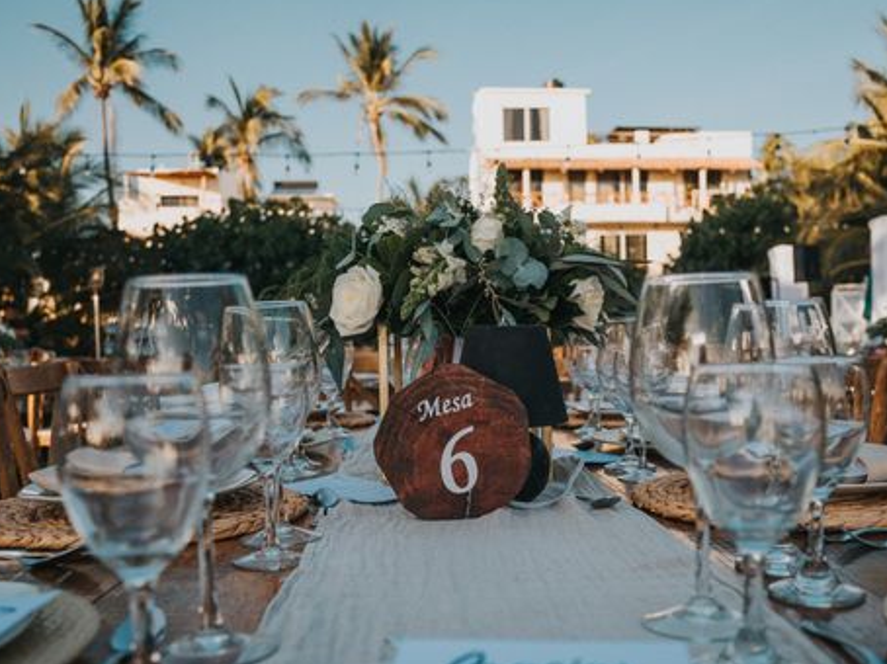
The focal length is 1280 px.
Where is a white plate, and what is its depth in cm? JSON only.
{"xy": [51, 485], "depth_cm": 111.8}
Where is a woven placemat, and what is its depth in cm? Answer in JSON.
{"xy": [61, 534], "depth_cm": 106.3}
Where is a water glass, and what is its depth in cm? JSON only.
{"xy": [131, 508], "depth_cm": 68.6}
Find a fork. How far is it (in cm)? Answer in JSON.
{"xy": [866, 653], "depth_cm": 73.2}
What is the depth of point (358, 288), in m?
1.33
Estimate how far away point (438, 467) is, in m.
1.13
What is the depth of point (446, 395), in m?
1.14
